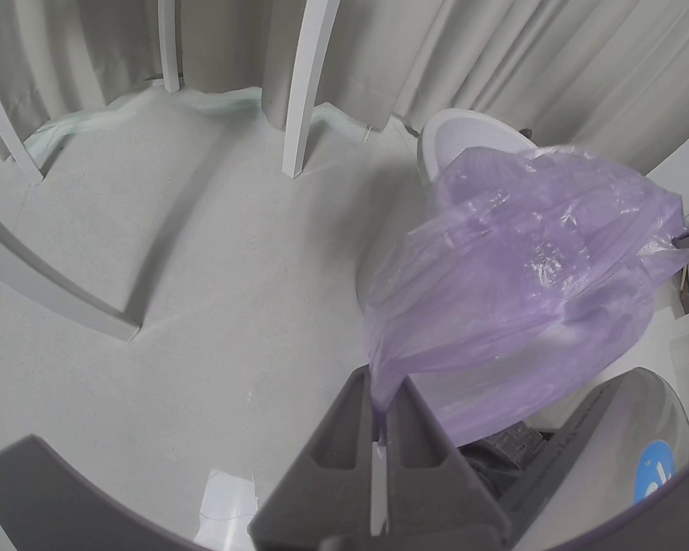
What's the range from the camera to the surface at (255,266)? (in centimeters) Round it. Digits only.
34
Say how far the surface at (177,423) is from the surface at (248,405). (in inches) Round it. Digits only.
3
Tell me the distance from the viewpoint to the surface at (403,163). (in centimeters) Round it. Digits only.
49
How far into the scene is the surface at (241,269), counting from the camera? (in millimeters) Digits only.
330
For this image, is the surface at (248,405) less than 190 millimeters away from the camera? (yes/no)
No
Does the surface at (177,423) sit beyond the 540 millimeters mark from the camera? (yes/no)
No
